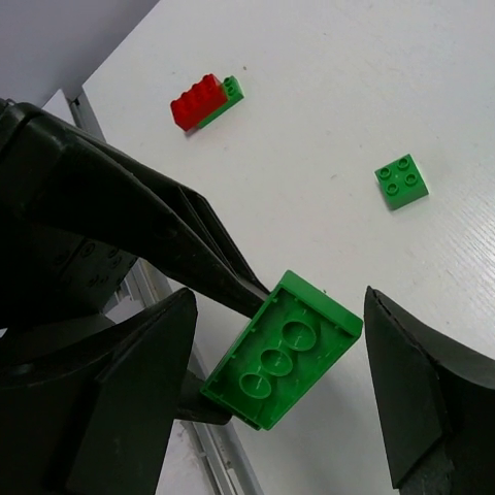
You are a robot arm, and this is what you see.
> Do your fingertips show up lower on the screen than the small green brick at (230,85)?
yes
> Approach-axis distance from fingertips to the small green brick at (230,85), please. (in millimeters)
360 millimeters
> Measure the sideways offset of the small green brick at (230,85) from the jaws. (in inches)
2.8 inches to the left
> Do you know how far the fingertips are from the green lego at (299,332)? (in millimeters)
15 millimeters
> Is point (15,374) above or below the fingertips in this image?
below
